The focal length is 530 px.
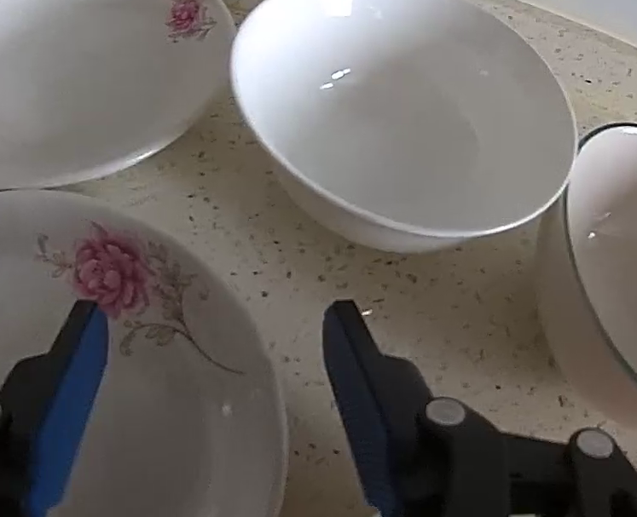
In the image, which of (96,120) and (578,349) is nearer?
(578,349)

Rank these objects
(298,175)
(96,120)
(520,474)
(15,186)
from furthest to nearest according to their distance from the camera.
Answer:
(96,120)
(15,186)
(298,175)
(520,474)

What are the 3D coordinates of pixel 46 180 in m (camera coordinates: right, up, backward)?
(-0.090, 0.025, -0.157)

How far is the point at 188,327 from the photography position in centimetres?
14.5

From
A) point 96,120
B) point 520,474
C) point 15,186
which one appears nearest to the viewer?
point 520,474

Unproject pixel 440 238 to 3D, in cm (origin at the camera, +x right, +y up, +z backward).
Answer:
(3.0, 0.4, -12.8)

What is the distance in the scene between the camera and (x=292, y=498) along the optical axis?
5.63 inches

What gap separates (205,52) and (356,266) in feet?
0.360

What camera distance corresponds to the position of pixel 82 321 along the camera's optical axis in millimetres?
99

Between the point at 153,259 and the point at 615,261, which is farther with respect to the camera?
the point at 615,261

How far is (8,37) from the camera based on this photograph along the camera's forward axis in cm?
20.3

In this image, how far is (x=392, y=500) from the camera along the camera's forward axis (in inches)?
3.00

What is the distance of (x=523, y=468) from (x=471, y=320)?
10.6 centimetres

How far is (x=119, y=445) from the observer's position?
0.448 feet

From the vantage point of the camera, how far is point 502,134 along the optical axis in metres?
0.173

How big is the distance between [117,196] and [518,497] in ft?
0.535

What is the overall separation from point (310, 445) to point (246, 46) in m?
0.122

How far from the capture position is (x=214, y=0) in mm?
209

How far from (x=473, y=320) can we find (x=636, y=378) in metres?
0.071

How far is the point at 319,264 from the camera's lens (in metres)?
0.183

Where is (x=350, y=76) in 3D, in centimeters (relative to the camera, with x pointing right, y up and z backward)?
(1.3, 6.5, -18.3)

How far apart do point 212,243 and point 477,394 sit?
0.106m
